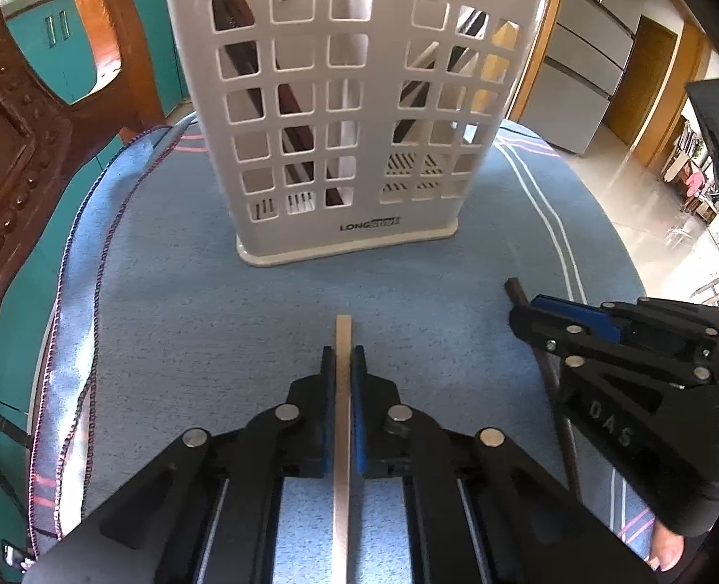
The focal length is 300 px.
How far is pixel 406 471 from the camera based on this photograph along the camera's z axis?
0.07 meters

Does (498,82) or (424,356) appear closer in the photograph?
(498,82)

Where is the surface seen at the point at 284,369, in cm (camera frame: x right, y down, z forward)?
(-3.2, 3.4, 12.4)

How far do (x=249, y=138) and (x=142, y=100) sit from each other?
15.6 centimetres

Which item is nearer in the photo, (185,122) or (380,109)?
(380,109)

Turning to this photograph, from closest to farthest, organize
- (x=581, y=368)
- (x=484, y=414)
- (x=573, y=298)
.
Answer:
(x=581, y=368) → (x=484, y=414) → (x=573, y=298)

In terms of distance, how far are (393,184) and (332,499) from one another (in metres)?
0.14

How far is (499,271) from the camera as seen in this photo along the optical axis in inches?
6.48

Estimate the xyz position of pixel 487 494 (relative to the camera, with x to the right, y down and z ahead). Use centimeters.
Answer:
(3.2, 5.0, 5.6)

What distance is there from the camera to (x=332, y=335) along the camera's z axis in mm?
136

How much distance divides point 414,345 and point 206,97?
134 millimetres

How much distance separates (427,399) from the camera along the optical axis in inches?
4.89

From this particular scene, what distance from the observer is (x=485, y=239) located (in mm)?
176

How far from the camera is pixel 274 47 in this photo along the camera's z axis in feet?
0.21

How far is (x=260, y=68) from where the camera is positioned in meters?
0.07

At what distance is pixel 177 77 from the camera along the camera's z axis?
93.0 centimetres

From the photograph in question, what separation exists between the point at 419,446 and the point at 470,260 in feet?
0.41

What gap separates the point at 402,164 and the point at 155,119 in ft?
0.67

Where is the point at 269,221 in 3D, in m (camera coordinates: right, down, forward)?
(-0.042, -0.033, 0.132)

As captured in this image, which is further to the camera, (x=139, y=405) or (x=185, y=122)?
(x=185, y=122)

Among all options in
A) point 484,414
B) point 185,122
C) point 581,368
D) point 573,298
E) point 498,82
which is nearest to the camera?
point 581,368

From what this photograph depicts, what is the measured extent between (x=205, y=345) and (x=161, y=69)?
139.6cm

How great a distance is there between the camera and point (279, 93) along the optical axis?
0.08 meters
